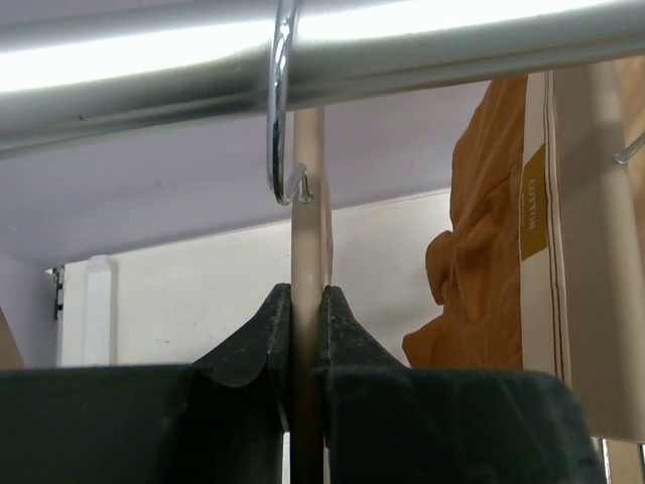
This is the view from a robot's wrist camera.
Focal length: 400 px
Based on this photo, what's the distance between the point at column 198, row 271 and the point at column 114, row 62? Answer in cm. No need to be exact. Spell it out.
Forty-eight centimetres
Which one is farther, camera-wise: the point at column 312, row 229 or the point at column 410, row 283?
The point at column 410, row 283
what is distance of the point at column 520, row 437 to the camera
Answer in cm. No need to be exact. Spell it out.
Three centimetres
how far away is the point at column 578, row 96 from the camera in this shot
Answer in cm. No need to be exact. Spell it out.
Sixteen centimetres
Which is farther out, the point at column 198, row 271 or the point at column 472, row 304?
The point at column 198, row 271
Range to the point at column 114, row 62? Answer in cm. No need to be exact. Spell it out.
Six centimetres
